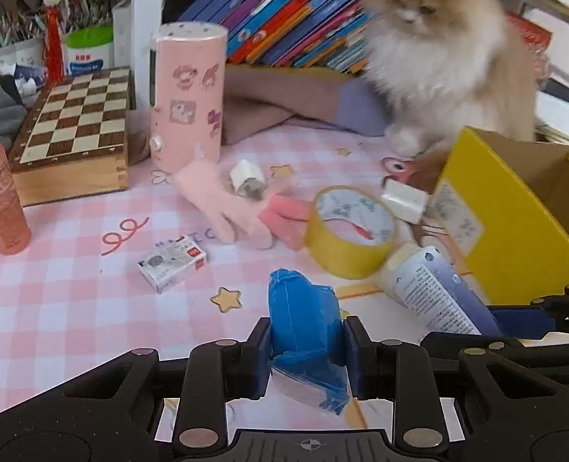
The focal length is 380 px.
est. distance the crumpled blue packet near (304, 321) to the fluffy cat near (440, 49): 40 cm
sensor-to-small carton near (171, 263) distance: 32 cm
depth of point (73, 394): 7 cm
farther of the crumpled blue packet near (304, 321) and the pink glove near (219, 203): the pink glove
